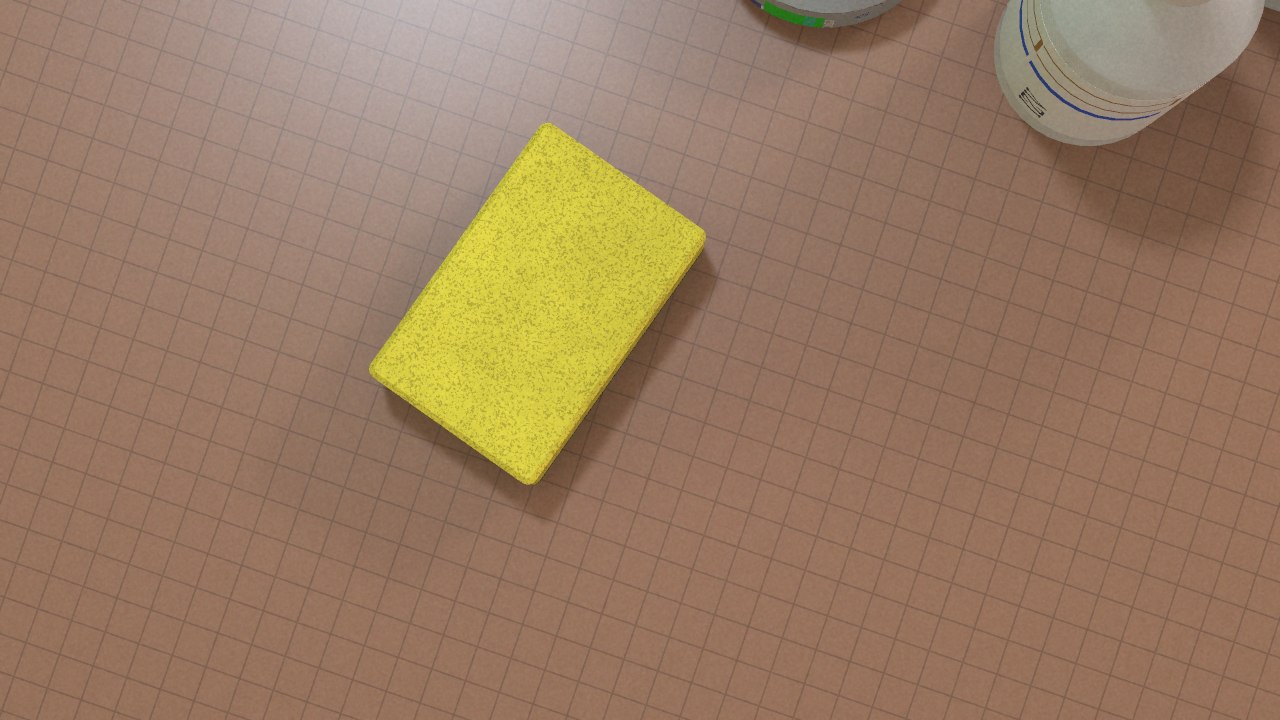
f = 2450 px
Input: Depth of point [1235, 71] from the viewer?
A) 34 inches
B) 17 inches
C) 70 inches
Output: A
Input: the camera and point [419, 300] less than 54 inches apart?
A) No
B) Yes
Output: B
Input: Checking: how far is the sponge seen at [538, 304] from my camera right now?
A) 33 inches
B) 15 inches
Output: A
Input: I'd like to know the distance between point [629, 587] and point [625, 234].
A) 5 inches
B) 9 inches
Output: A
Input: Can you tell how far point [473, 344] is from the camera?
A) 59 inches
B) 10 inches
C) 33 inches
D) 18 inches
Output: C
